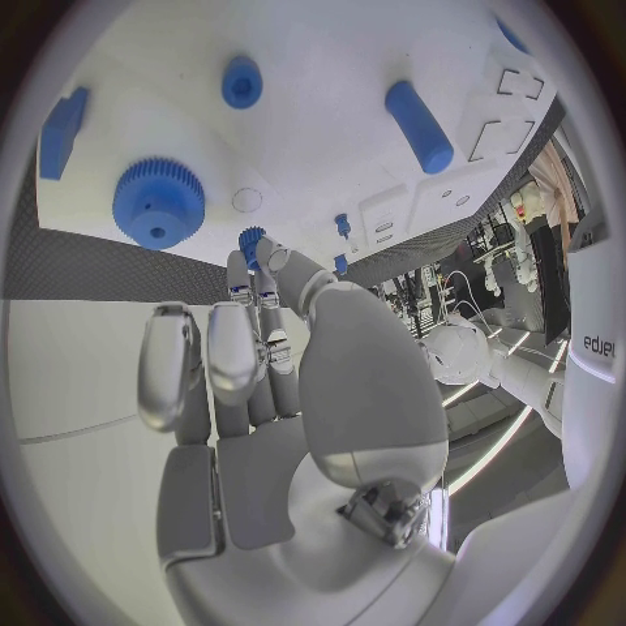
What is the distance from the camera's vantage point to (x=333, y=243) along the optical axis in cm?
23.6

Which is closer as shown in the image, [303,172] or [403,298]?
[303,172]

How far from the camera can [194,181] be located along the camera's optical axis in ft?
0.273

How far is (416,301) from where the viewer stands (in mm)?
722

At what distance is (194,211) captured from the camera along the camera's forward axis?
0.095 m

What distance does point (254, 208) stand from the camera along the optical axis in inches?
5.16

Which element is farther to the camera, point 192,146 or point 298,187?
point 298,187

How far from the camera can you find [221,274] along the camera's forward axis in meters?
0.226

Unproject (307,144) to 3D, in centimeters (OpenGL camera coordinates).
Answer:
(0.0, 8.2, -8.8)

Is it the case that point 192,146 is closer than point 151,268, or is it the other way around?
point 192,146

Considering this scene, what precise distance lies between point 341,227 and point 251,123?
0.422ft

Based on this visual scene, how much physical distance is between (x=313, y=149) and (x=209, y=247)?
12.5 centimetres

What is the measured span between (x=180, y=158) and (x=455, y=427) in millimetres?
3847

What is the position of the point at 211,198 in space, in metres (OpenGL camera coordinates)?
(-0.068, 0.066, -0.106)

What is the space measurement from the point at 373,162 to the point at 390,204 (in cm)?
6.5

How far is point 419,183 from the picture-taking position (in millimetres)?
140

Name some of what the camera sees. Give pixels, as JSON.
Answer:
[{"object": "small gear", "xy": [251, 243]}]

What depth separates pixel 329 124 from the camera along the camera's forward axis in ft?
0.256
